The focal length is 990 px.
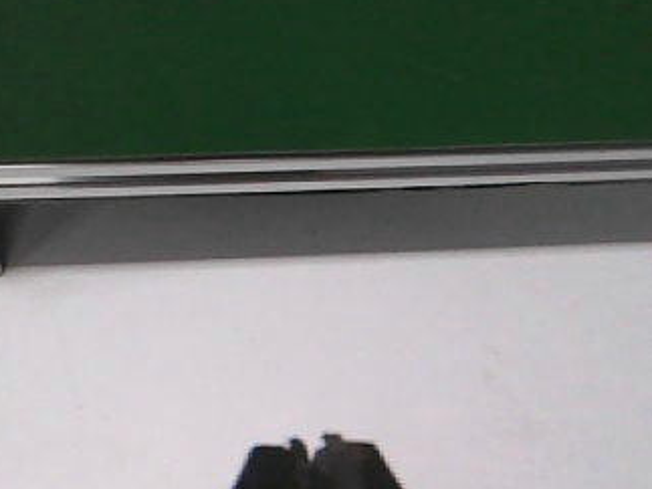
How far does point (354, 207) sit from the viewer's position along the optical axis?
40.0 centimetres

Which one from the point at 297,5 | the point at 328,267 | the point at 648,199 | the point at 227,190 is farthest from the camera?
the point at 648,199

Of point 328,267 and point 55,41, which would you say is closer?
point 55,41

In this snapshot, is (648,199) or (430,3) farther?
(648,199)

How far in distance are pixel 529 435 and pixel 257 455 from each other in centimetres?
26.0

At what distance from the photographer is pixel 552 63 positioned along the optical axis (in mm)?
358

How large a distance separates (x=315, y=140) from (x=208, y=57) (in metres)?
0.049

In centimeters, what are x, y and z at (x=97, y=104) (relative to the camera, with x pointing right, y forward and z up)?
(-7.6, 32.9, 4.6)

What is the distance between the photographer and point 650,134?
346mm

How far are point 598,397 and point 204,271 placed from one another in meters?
0.155

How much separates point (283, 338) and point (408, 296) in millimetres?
52

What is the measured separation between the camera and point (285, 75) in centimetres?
34.4

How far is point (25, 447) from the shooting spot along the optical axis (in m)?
0.338

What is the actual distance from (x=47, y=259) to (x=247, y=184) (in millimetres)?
92

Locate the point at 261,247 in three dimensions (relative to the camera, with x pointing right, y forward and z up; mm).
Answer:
(-25, 387, -1)

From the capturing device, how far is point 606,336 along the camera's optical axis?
382mm

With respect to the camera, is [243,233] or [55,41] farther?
[243,233]

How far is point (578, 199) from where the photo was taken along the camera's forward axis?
1.360ft

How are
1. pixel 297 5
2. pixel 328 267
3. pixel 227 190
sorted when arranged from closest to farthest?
1. pixel 227 190
2. pixel 297 5
3. pixel 328 267

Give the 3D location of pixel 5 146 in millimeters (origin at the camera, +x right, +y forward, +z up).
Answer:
(-103, 317, 31)

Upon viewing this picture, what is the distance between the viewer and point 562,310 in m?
0.386

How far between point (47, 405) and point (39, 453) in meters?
0.018

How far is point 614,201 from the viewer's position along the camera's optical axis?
1.363 feet
